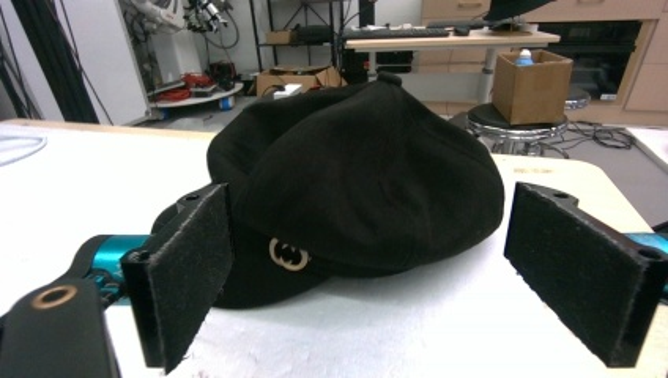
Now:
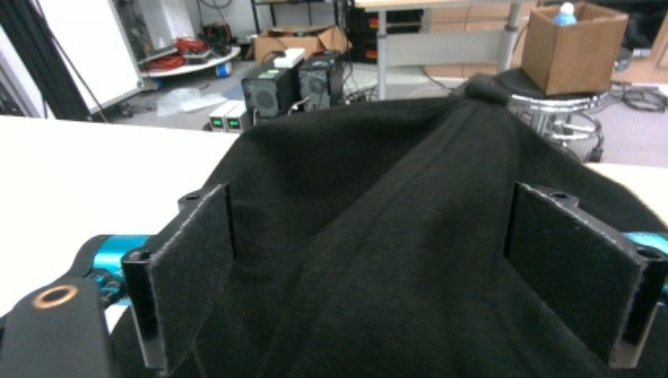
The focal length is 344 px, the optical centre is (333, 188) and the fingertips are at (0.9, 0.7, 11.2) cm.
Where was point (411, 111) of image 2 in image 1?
[345, 91]
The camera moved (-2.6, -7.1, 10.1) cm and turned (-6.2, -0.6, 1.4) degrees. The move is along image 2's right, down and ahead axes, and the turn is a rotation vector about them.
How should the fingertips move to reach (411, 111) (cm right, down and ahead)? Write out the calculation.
Match in image 1: (345, 91)
Lens distortion: small
Without the rotation = (345, 91) rotated by (6.2, 0.6, -1.4) degrees = (346, 49)
Shift in x = 346 - 411 = -65 px
Pixels from centre = 346 - 333 = 13 px
Depth = (focal length * move right - pixels from centre * move ahead) / shift = (344 * (-2.6) - 13 * 10.1) / (-65) = (-894.4 - 131.3) / (-65) = -1025.7 / (-65) = 15.8 cm
Right of the camera = (x - centre x) * depth / focal length = (411 - 333) * 15.8 / 344 = 3.6 cm
Down from the camera = (y - centre y) * depth / focal length = (111 - 188) * 15.8 / 344 = -3.5 cm
Offset = (right, down, depth) - fingertips = (3.6, -3.5, 15.8) - (0.9, 0.7, 11.2) = (2.7, -4.2, 4.6) cm
Between the fingers? no
